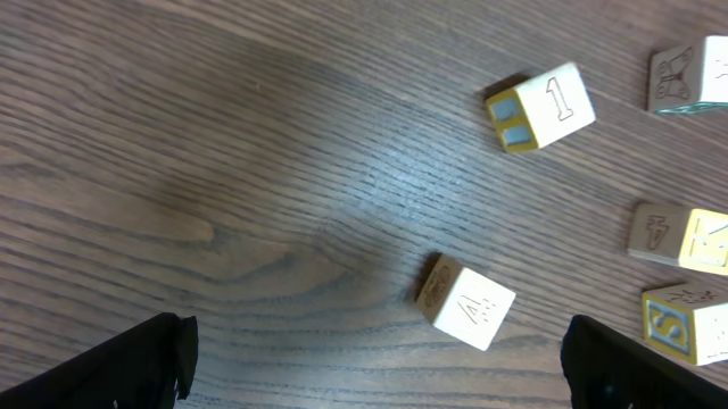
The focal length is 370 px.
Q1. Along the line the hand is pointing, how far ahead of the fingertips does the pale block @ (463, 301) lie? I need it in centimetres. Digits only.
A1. 5.8

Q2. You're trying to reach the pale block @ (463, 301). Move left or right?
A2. right

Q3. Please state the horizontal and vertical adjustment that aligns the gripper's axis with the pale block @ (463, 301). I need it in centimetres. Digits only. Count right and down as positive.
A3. [4.4, 3.8]

